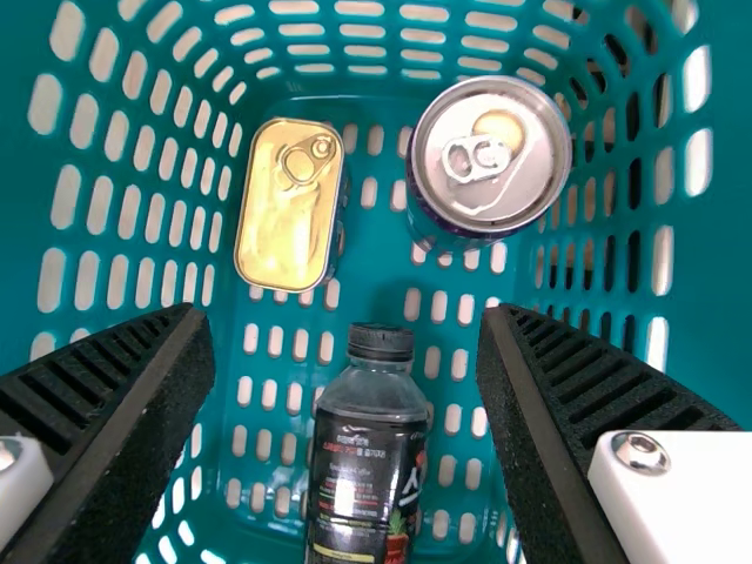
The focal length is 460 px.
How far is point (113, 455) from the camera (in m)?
0.07
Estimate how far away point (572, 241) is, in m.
0.24
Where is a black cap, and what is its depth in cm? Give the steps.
Location: (371, 341)
Edges: (348, 342), (413, 342)
Span in pixels = 413 − 348 = 65 px
Real span ≈ 3.7 cm
Distance from the camera = focal length × real span ÷ span in pixels = 460 × 3.7 ÷ 65 = 26.2 cm
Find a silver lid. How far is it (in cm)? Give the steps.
Location: (491, 149)
Edges: (411, 153), (570, 153)
Span in pixels = 570 − 411 = 159 px
Real span ≈ 5.5 cm
Distance from the camera = focal length × real span ÷ span in pixels = 460 × 5.5 ÷ 159 = 15.9 cm
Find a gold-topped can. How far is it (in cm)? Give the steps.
Location: (296, 190)
Edges: (280, 289), (307, 121)
Span in pixels = √((307 − 280)² + (289 − 121)²) = 170 px
Real span ≈ 9.9 cm
Distance from the camera = focal length × real span ÷ span in pixels = 460 × 9.9 ÷ 170 = 26.8 cm
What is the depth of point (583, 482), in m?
0.07
